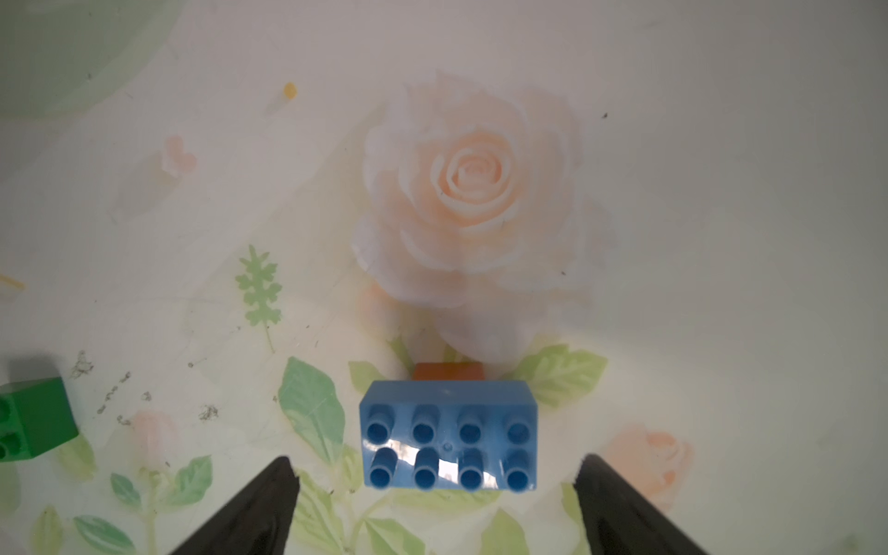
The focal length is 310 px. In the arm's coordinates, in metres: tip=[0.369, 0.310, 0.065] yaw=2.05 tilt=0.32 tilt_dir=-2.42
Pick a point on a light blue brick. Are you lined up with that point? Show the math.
Light blue brick: at (447, 447)
Spot straight below the gripper: (441, 437)
Gap right in the picture ≈ 0.003 m
Gap up in the picture ≈ -0.004 m
Picture right, in the arm's axes = (cos(yaw), sin(yaw)) = (cos(2.05), sin(2.05)) = (-0.461, 0.887)
Picture up, in the arm's axes = (-sin(yaw), cos(yaw)) = (-0.887, -0.461)
Move = gap right * picture right + gap up * picture up = 0.003 * (-0.461, 0.887) + (-0.004) * (-0.887, -0.461) = (0.002, 0.005) m
Goal = tip + move = (0.369, 0.310) + (0.002, 0.005) = (0.371, 0.315) m
Distance to move = sqrt(0.002^2 + 0.005^2) = 0.005 m
Lined up (within 0.02 m)? 0.005 < 0.02, so yes
